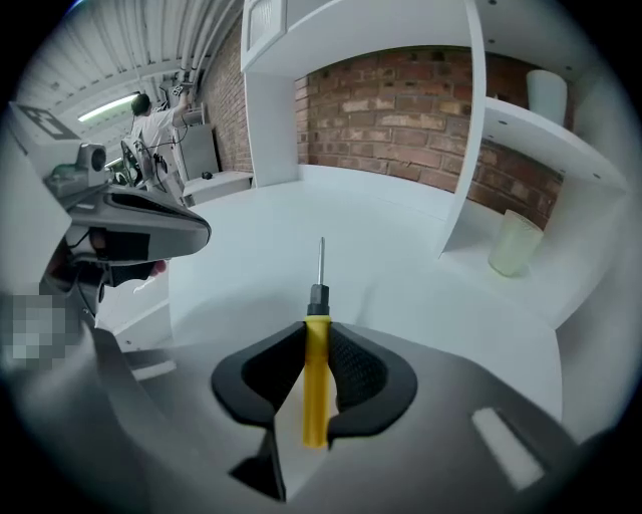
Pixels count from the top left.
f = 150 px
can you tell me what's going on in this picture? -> a gripper is holding a yellow screwdriver over a white desk with shelves and a brick wall behind it, while a person stands in the background on the left.
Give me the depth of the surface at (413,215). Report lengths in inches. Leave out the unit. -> 14.9
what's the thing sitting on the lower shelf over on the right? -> it's a pale greenish cup or tumbler.
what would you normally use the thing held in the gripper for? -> turning screws
